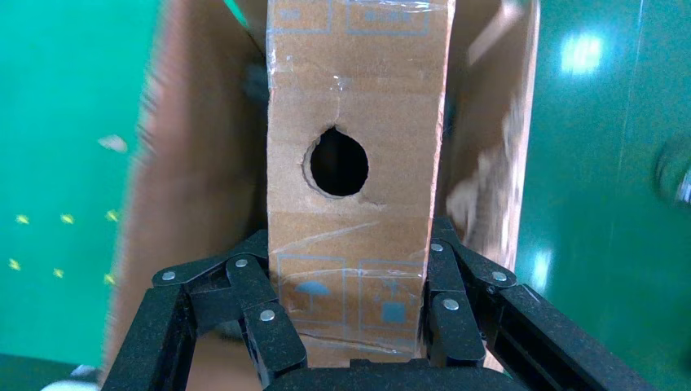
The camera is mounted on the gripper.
**Question:** Checking: how far is the spot at pixel x=33, y=88 from my camera right now, in meters? Roughly is fine.
**Answer:** 0.45 metres.

**Question:** Is the spot at pixel x=71, y=33 more distant from the camera than 0.9 metres? Return a boolean.
**Answer:** False

**Question:** Let me check the distance from the spot at pixel x=28, y=299 to the spot at pixel x=71, y=33. Answer in meters. Roughly is fine.
**Answer:** 0.35 metres.

**Question:** What's the distance from my viewpoint to the spot at pixel x=52, y=155, in meters? Roughly is fine.
**Answer:** 0.45 metres.

